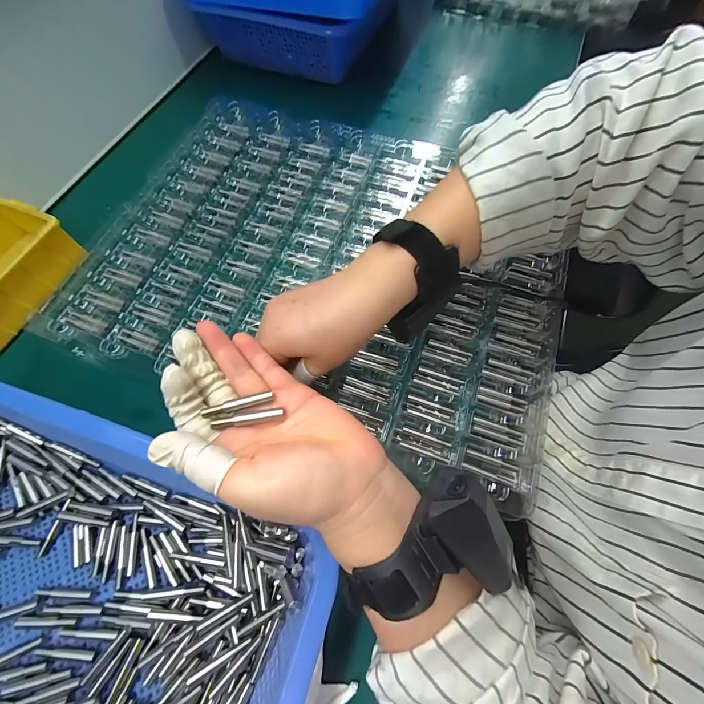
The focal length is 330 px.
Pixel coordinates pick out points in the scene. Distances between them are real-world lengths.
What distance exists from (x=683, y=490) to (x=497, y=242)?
19.3cm

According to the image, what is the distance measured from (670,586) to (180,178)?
581 mm

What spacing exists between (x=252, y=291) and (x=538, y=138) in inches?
10.86

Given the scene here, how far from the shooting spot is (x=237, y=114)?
0.46 m

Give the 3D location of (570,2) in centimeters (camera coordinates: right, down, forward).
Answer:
(35.5, -56.7, 53.3)

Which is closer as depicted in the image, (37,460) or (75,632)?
(75,632)

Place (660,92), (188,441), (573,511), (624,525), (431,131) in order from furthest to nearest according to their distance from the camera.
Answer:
(431,131) > (573,511) > (624,525) > (660,92) > (188,441)

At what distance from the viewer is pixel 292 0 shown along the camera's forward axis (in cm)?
39.6

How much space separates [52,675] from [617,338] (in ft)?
3.48

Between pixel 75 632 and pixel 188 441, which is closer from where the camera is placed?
pixel 188 441

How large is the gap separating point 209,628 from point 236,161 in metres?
0.49

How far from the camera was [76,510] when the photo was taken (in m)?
0.26

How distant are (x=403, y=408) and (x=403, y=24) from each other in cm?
69.7

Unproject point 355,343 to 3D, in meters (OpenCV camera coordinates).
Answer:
(0.003, -0.006, 0.226)

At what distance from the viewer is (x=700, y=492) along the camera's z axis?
19.5cm

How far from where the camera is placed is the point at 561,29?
1.879ft

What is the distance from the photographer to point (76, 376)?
381 mm

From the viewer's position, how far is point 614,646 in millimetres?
193

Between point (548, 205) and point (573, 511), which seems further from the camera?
point (573, 511)

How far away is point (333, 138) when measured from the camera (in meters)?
0.44

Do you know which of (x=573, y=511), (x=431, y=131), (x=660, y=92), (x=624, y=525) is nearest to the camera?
(x=660, y=92)

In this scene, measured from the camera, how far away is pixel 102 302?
0.35 metres

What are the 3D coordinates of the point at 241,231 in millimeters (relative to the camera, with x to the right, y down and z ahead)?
(-129, -141, 384)
